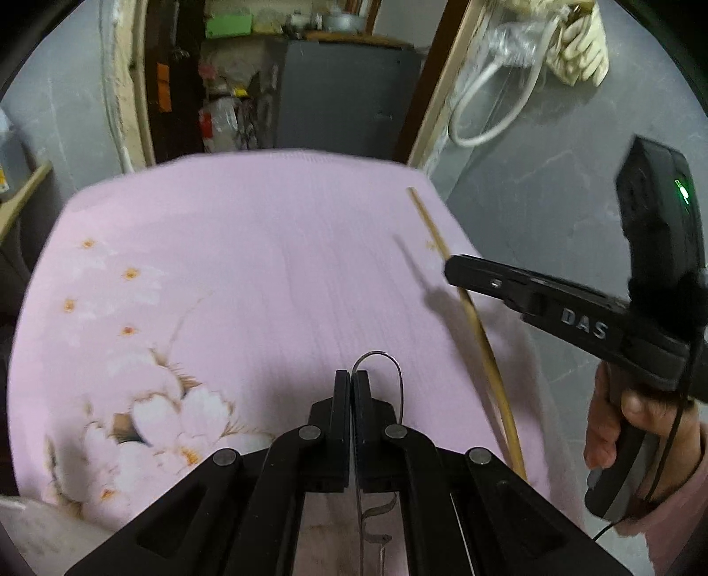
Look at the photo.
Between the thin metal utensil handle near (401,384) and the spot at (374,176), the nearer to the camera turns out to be the thin metal utensil handle near (401,384).
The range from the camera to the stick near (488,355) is 0.161 m.
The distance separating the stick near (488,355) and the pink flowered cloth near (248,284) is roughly 0.172 m.
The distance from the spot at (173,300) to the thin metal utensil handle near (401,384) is 0.167 m.
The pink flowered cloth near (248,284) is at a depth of 0.183 m.
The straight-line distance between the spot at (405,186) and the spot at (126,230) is 0.301 m.
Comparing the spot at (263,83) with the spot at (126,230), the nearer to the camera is the spot at (126,230).
